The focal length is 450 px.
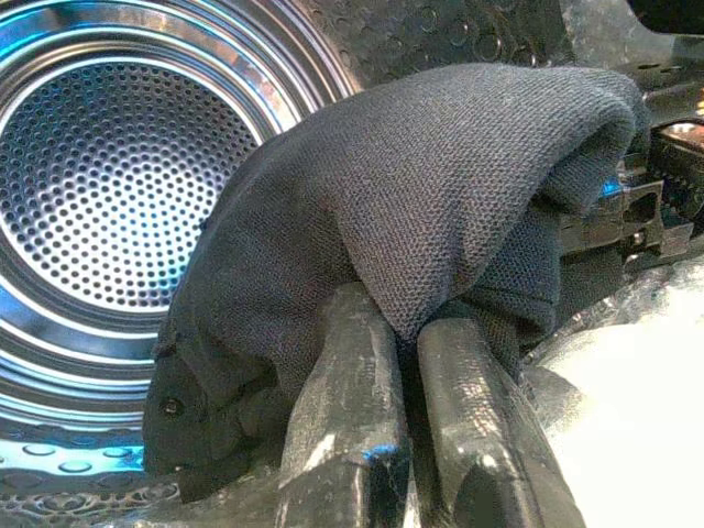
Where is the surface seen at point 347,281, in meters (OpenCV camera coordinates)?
(-0.002, 0.004, 0.100)

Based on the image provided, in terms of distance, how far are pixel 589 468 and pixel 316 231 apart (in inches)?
3.47

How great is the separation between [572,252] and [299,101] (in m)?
0.551

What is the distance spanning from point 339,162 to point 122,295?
53.3 centimetres

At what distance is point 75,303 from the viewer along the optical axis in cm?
52.0

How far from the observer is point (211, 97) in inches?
23.02

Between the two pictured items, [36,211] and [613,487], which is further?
[36,211]

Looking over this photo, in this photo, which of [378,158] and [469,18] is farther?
[469,18]

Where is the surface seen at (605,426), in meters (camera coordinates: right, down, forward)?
(0.065, 0.042, 0.115)

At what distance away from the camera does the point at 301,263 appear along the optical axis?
11.0 cm

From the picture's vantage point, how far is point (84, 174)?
1.731 ft

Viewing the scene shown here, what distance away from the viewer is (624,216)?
112 mm

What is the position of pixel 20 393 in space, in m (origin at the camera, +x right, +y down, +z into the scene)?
(-0.337, 0.131, 0.453)

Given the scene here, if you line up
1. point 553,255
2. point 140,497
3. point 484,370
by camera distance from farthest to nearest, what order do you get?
point 140,497
point 553,255
point 484,370

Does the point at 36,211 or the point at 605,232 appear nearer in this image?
the point at 605,232

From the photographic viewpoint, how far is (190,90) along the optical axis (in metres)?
0.574

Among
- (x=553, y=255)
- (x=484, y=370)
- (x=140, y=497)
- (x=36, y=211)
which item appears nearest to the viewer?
(x=484, y=370)

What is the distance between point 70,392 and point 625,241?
1.753 feet

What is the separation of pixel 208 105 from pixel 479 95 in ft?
1.870

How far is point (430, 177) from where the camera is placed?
0.265 feet

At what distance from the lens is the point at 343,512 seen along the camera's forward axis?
1.94 inches

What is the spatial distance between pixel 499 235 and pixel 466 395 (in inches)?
1.16

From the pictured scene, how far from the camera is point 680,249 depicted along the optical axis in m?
0.117
